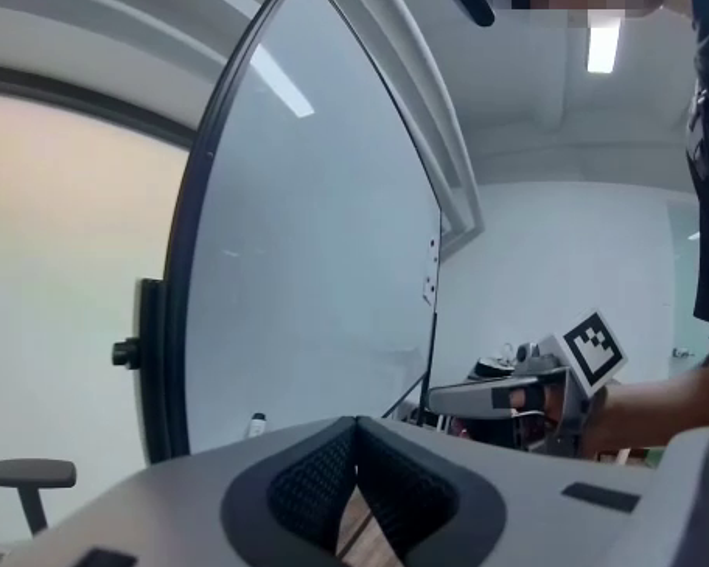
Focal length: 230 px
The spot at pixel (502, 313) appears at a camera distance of 197 centimetres.
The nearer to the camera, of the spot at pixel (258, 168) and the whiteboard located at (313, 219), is the spot at pixel (258, 168).
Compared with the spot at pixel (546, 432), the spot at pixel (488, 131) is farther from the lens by 210 centimetres.
